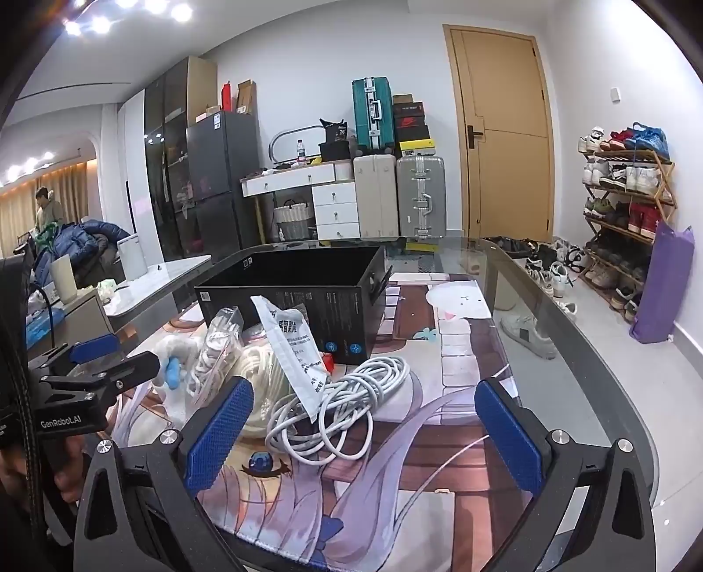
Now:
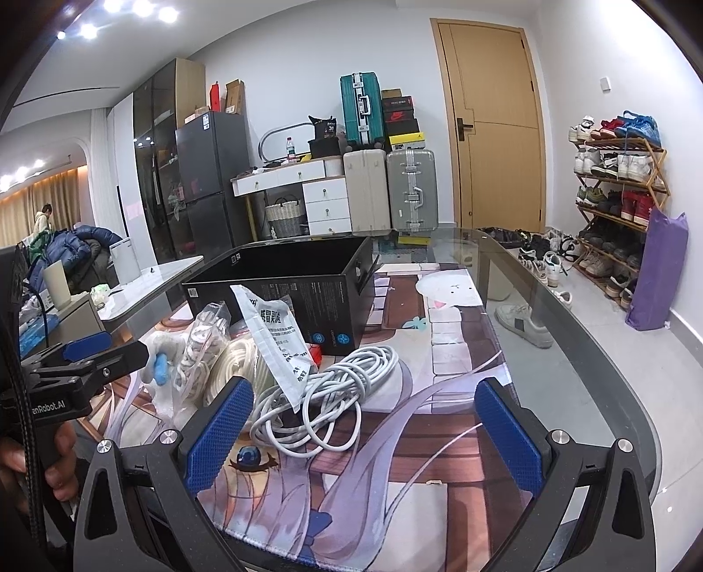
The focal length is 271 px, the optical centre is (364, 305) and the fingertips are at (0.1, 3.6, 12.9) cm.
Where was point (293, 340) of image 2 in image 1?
[308, 349]
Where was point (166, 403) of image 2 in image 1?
[177, 406]
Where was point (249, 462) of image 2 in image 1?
[261, 468]
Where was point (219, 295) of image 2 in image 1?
[231, 301]
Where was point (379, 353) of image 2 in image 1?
[391, 364]
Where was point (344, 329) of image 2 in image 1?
[357, 339]
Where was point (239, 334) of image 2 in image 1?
[252, 340]
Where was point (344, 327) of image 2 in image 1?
[357, 337]
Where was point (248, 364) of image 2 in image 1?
[263, 371]
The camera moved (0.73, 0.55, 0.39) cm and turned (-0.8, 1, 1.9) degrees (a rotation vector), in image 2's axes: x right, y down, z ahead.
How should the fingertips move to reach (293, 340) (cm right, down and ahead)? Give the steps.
Match in image 1: (308, 349)
Lens distortion: small
Corrected for the turn = (308, 349) rotated by (0.8, -1, -1.9) degrees = (305, 347)
Disparity in x = 305 - 293 = 12 px
Pixels from centre = 305 - 364 = -59 px
Depth = (focal length × move right - pixels from centre × move ahead) / disparity = (271 × 0.73 - (-59) × 0.39) / 12 = (197.83 - (-23.01)) / 12 = 220.84 / 12 = 18.4 cm
Right of the camera ≈ -5.0 cm
Down from the camera ≈ 2.5 cm
From the fingertips = (right, down, depth) - fingertips = (-5.0, 2.5, 18.4) - (0.1, 3.6, 12.9) = (-5.1, -1.1, 5.5) cm
Between the fingers? no
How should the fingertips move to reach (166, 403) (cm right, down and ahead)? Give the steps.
Match in image 1: (177, 406)
Lens distortion: too large to triangulate
Estimated depth ≈ 15.1 cm
Right of the camera ≈ -14.8 cm
Down from the camera ≈ 7.3 cm
From the fingertips = (right, down, depth) - fingertips = (-14.8, 7.3, 15.1) - (0.1, 3.6, 12.9) = (-14.9, 3.7, 2.2) cm
Between the fingers? no
